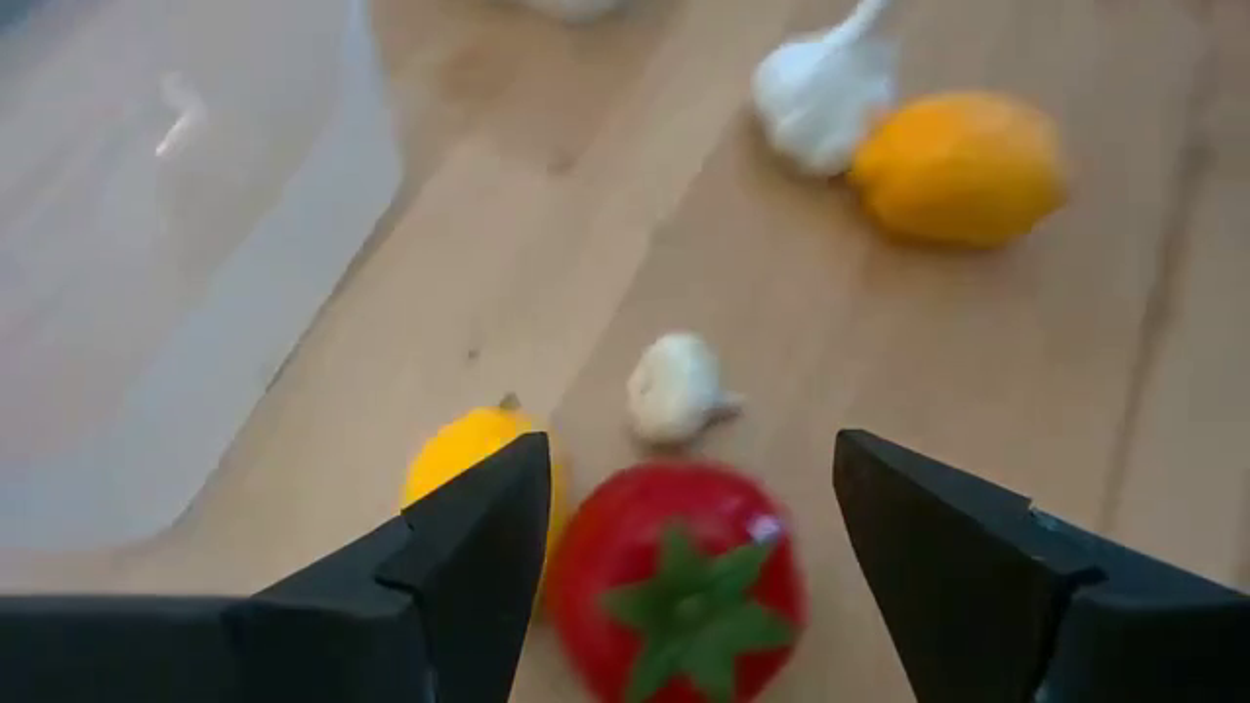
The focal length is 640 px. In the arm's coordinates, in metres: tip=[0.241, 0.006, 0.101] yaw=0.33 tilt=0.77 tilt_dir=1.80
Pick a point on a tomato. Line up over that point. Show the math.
Tomato: at (674, 588)
Where the gripper would land: (653, 515)
Error right in the picture ≈ 0.005 m
Error up in the picture ≈ -0.017 m
Picture right, in the arm's axes = (cos(yaw), sin(yaw)) = (cos(0.33), sin(0.33)) = (0.946, 0.324)
Picture up, in the arm's axes = (-sin(yaw), cos(yaw)) = (-0.324, 0.946)
Move = error right × picture right + error up × picture up = 0.005 × (0.946, 0.324) + (-0.017) × (-0.324, 0.946) = (0.010, -0.014) m
Goal = tip + move = (0.241, 0.006) + (0.010, -0.014) = (0.251, -0.008) m
Length of the move = √(0.010² + (-0.014)²) = 0.017 m
Lined up already (within 0.02 m)? 0.017 < 0.02, so yes
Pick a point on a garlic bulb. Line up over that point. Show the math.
Garlic bulb: at (674, 387)
Where the gripper would land: (653, 515)
Error right in the picture ≈ 0.011 m
Error up in the picture ≈ 0.046 m
Picture right, in the arm's axes = (cos(yaw), sin(yaw)) = (cos(0.33), sin(0.33)) = (0.946, 0.324)
Picture up, in the arm's axes = (-sin(yaw), cos(yaw)) = (-0.324, 0.946)
Move = error right × picture right + error up × picture up = 0.011 × (0.946, 0.324) + 0.046 × (-0.324, 0.946) = (-0.004, 0.047) m
Goal = tip + move = (0.241, 0.006) + (-0.004, 0.047) = (0.237, 0.053) m
Length of the move = √((-0.004)² + 0.047²) = 0.047 m
Lined up already (within 0.02 m)? 0.047 ≥ 0.02, so no
